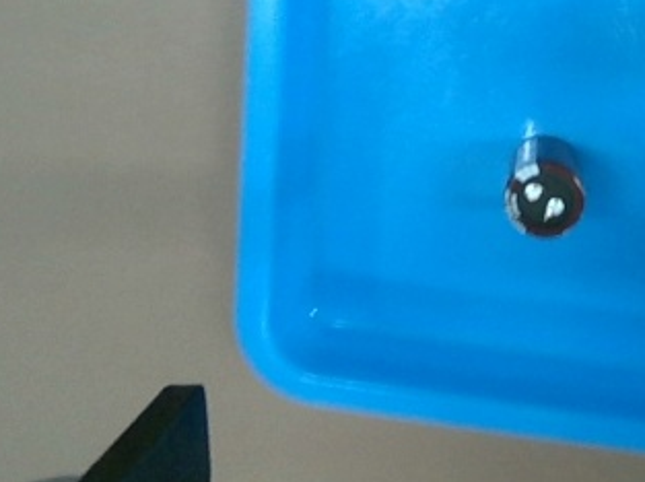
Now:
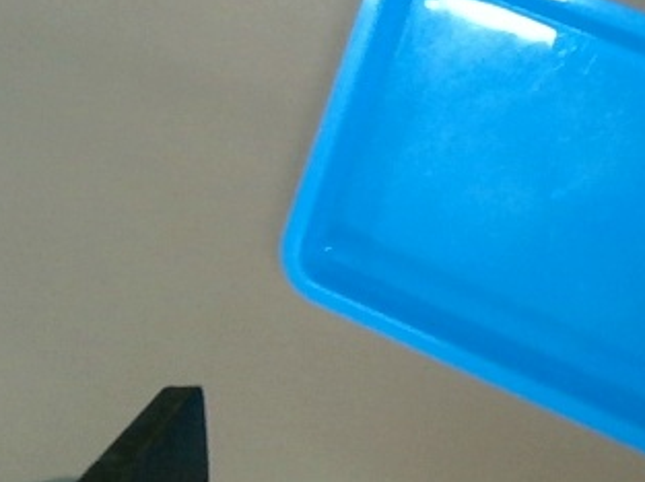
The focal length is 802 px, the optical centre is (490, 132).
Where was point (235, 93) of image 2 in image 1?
[91, 109]
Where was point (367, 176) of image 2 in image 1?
[342, 182]
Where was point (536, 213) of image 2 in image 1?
[625, 169]
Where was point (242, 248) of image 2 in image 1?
[177, 341]
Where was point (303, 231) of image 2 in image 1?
[266, 298]
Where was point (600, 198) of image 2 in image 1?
out of view
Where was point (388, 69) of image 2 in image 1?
[328, 4]
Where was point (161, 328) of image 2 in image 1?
out of view
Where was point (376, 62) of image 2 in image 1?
out of view
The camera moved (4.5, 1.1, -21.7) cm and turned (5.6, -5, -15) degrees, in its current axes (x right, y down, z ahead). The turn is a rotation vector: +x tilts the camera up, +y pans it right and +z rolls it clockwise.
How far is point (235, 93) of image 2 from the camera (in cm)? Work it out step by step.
In image 1: (91, 109)
Lens distortion: small
Corrected for the turn = (91, 109) rotated by (-5.6, 5, 15) degrees = (184, 97)
Disparity in x = 184 - 235 = -51 px
Pixels from centre = 184 - 490 = -306 px
Depth = (focal length × move right - pixels from centre × move ahead) / disparity = (802 × 4.5 - (-306) × (-21.7)) / (-51) = (3609 - 6640.2) / (-51) = -3031.2 / (-51) = 59.4 cm
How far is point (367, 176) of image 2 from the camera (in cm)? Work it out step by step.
In image 1: (342, 182)
Lens distortion: small
Corrected for the turn = (342, 182) rotated by (-5.6, 5, 15) degrees = (394, 228)
Disparity in y = 228 - 176 = 52 px
Pixels from centre = 228 - 132 = 96 px
Depth = (focal length × move down - pixels from centre × move ahead) / disparity = (802 × 1.1 - 96 × (-21.7)) / 52 = (882.2 - (-2083.2)) / 52 = 2965.4 / 52 = 57.0 cm
